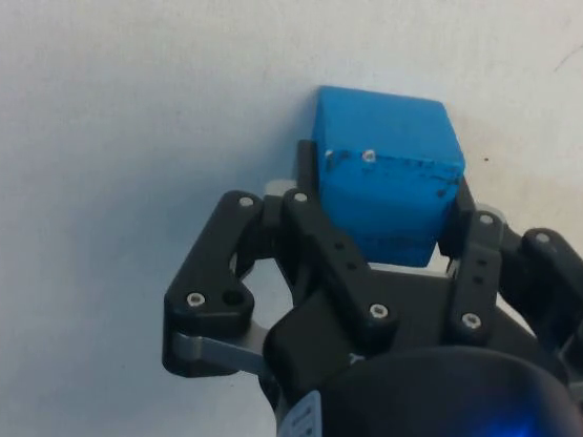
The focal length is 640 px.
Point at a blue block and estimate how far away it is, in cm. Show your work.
Position in the image: (390, 160)
Opposite edges: (319, 169), (457, 188)
Size in pixels = sqrt((457 - 319)^2 + (188 - 169)^2) = 139 px
Actual size ≈ 4.7 cm
Depth = focal length * actual size / size in pixels = 640 * 4.7 / 139 = 21.6 cm
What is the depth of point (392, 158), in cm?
20.6
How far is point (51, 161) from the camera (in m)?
0.281
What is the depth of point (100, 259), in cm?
31.7
